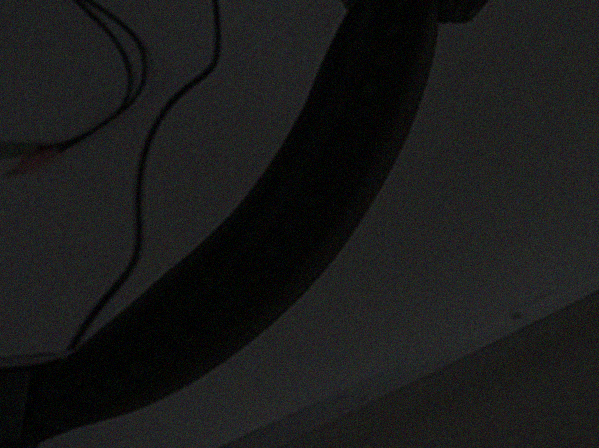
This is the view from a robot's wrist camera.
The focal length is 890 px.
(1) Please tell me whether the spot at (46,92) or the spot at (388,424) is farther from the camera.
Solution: spot at (388,424)
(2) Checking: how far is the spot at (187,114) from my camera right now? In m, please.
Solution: 0.543
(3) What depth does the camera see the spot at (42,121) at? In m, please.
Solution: 0.563
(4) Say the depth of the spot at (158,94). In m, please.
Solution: 0.538
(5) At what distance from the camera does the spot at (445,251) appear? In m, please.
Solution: 0.562
